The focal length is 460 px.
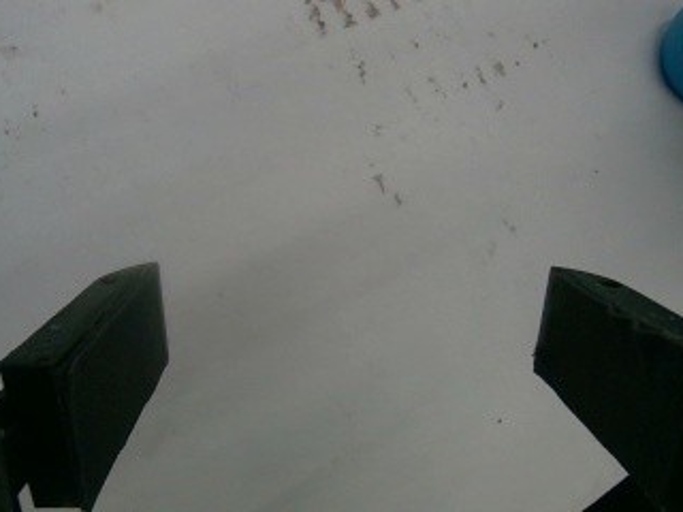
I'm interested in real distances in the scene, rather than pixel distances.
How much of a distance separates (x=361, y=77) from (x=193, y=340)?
0.390ft

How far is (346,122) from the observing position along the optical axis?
180 millimetres

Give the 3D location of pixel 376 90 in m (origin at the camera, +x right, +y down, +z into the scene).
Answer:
(0.014, -0.066, 0.185)

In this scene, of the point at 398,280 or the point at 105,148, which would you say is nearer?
the point at 105,148

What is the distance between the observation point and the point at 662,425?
0.069 m

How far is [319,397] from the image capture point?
0.558 ft

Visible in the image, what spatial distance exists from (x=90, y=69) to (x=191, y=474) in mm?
144

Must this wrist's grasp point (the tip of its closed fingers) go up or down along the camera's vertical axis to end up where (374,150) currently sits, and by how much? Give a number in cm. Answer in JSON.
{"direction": "up", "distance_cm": 4.8}

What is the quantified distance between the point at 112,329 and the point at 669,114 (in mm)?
264

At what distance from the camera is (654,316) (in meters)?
0.075

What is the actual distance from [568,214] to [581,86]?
59 millimetres

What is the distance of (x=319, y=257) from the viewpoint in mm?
173

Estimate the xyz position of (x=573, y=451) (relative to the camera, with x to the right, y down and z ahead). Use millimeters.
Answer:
(98, 83, 204)

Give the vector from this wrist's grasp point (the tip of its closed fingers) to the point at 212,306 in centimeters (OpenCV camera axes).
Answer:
(-4.6, 1.1, 4.7)

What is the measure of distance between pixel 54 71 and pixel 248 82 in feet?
0.216

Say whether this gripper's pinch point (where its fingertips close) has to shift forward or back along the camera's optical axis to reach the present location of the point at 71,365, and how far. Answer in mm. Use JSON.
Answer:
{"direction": "back", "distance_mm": 54}

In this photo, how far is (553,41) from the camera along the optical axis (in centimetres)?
21.4

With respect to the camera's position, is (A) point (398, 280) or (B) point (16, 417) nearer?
(B) point (16, 417)

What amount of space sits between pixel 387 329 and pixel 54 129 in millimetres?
138

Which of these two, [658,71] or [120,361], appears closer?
[120,361]

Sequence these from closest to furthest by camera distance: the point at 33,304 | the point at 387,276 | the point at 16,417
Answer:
the point at 16,417
the point at 33,304
the point at 387,276

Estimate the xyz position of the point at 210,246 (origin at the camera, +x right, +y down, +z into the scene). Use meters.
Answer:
(-0.047, -0.003, 0.161)

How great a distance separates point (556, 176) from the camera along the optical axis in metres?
0.210

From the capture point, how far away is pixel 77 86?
0.491 ft

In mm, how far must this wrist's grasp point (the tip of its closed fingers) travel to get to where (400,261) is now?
74

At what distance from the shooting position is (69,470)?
0.199ft

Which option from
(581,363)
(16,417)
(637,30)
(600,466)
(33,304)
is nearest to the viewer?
(16,417)
